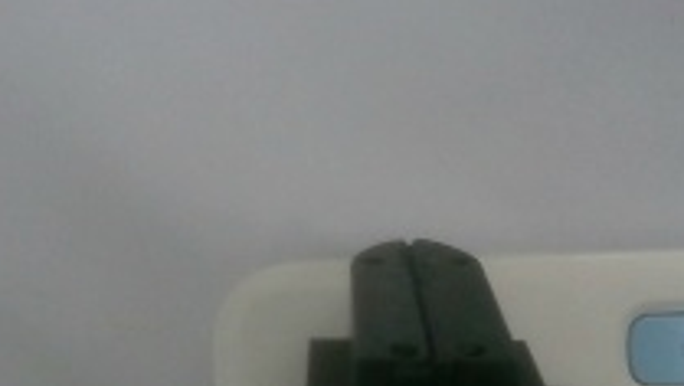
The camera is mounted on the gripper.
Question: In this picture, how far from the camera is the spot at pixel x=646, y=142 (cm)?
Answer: approx. 14.2 cm

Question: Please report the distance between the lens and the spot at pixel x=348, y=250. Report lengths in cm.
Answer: approx. 14.2 cm

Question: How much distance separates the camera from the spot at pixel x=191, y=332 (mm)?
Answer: approx. 142 mm

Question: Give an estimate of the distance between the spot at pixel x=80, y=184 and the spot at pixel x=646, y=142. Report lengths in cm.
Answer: approx. 11.4 cm

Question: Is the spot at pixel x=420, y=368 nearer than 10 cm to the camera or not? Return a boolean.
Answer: true

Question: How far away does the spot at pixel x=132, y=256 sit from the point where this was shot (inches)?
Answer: approx. 5.6 in

